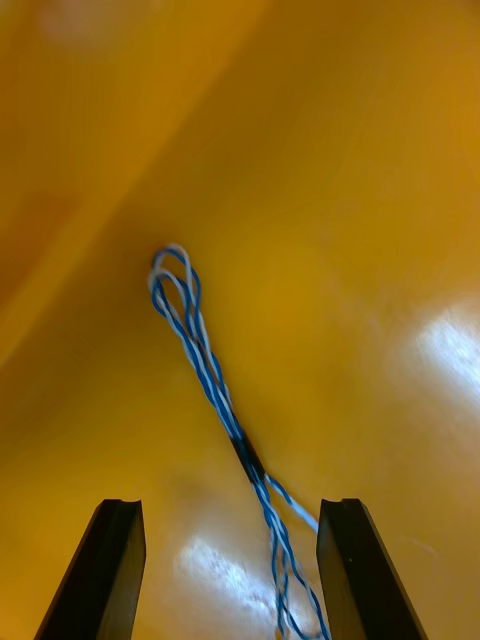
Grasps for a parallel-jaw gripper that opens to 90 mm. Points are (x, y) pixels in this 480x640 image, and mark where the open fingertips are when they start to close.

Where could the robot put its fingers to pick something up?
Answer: [[99, 351], [248, 272]]

